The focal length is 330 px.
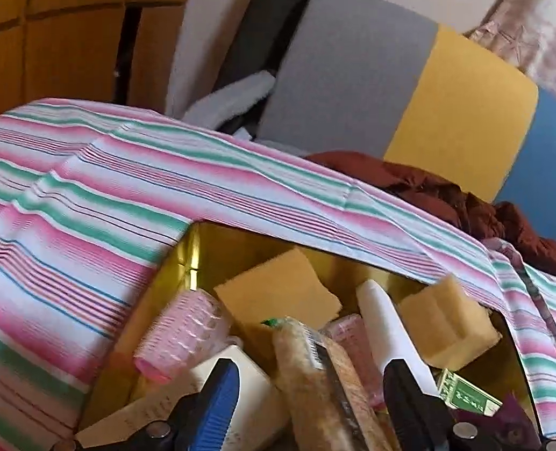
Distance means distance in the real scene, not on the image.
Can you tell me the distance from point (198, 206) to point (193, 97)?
3.749 feet

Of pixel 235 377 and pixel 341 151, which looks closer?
pixel 235 377

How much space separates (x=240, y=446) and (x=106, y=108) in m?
0.54

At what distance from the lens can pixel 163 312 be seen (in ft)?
0.63

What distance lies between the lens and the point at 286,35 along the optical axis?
3.003 ft

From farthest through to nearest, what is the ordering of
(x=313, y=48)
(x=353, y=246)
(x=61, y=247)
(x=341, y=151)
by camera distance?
(x=313, y=48)
(x=341, y=151)
(x=353, y=246)
(x=61, y=247)

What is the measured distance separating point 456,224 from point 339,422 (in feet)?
2.10

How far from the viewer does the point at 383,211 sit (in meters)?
0.40

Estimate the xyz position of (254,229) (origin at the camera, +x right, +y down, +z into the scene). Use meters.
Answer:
(-0.022, 0.004, 0.318)

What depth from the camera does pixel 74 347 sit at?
17.9 cm

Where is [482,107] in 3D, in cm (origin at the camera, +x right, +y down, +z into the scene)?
(57.8, -37.4, 79.0)

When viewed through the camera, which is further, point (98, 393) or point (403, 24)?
point (403, 24)

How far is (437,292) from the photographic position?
210 millimetres

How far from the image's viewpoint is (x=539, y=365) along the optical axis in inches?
10.40

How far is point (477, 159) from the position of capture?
2.772 feet

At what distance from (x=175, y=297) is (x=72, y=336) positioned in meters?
0.08

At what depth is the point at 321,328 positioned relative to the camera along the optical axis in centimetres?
20.8

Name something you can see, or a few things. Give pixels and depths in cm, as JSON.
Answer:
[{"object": "jacket", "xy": [480, 209], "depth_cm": 78.0}, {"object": "snack bar", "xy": [333, 401], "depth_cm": 12.5}, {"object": "ribbed roller", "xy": [184, 333], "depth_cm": 18.1}]
